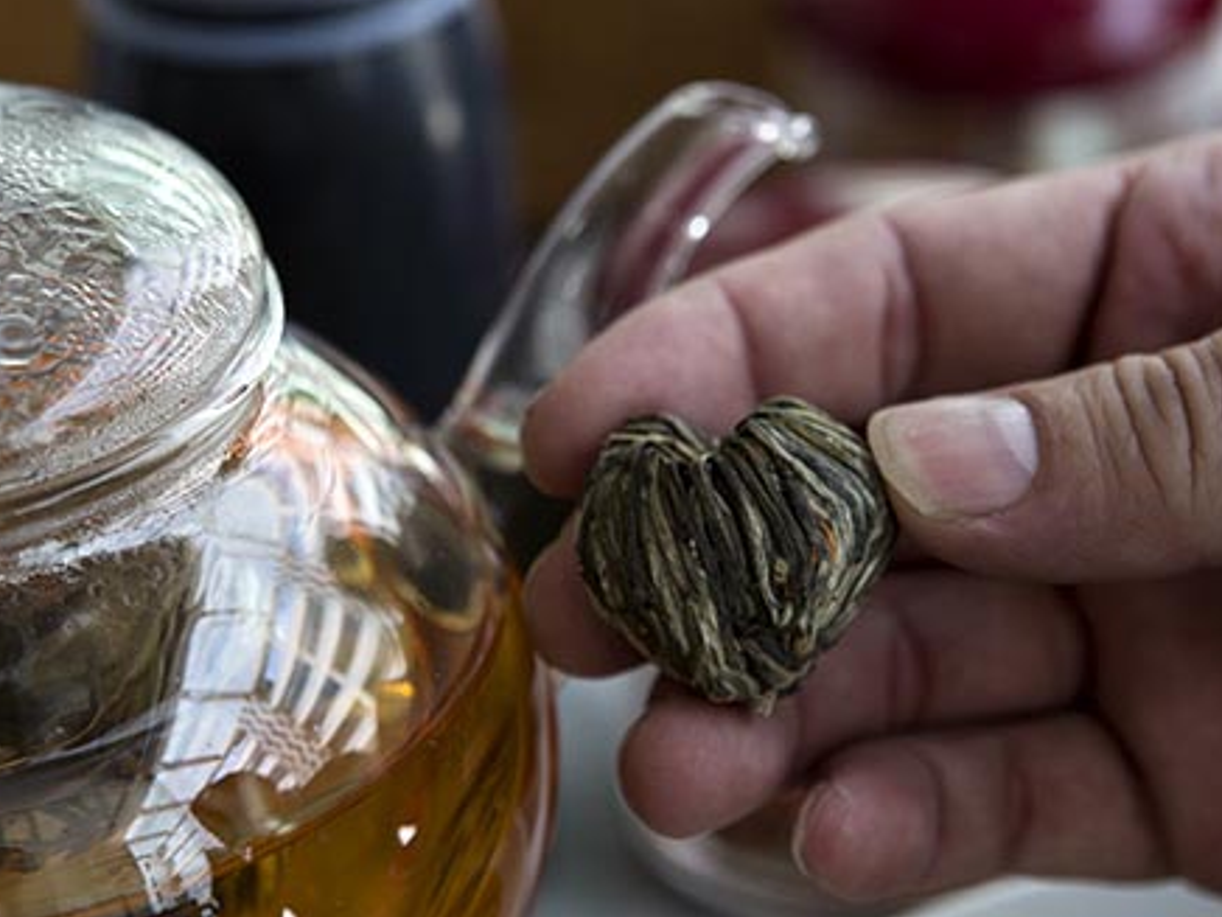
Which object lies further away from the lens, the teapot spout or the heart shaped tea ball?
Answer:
the teapot spout
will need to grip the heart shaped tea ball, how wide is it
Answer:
0.029 m
